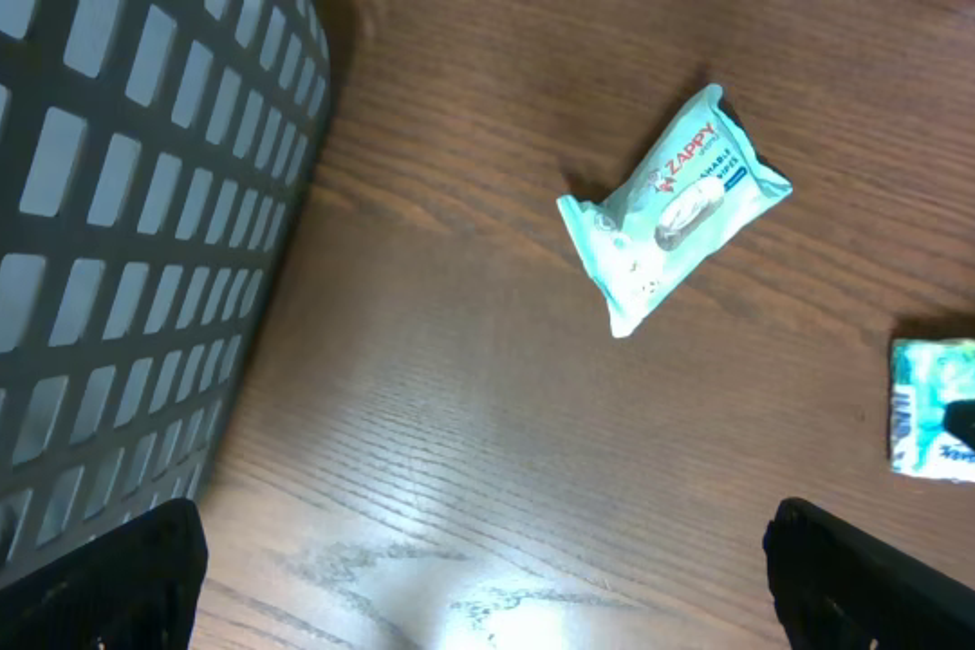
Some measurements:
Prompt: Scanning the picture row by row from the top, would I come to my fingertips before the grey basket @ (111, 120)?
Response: No.

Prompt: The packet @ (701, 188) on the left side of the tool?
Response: no

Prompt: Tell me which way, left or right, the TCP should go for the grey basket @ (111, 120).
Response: Left, I think.

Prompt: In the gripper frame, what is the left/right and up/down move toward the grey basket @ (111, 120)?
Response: It's 100 mm to the left and 53 mm up in the gripper's frame.

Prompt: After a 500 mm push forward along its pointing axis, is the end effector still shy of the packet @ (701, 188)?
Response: no

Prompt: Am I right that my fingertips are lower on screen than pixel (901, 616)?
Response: No.

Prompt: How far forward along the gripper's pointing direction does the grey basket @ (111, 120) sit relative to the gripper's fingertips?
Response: 95 mm from the fingertips.

